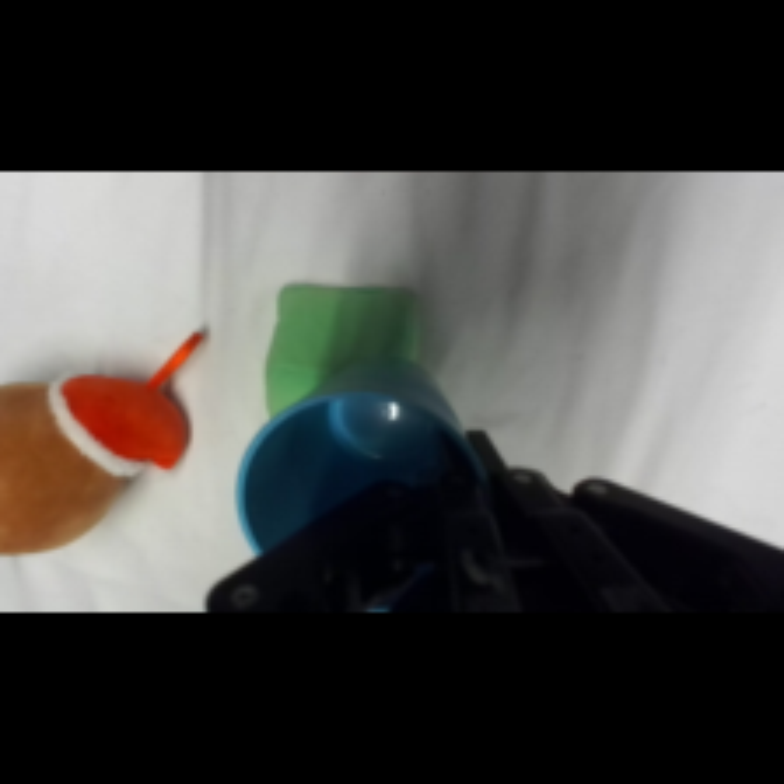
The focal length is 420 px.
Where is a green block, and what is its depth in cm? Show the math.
Pixel: (320, 334)
Edge pixels: (271, 351), (418, 351)
Size in pixels = 418 - 271 = 147 px
True size ≈ 8.1 cm
Depth = focal length · true size / size in pixels = 420 · 8.1 / 147 = 23.1 cm
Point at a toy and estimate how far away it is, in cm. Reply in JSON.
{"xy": [68, 446], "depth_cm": 22.3}
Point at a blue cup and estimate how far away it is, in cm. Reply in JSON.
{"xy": [386, 421], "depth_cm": 20.2}
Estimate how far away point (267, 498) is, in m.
0.14
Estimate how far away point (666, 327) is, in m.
0.25
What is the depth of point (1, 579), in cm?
31.7
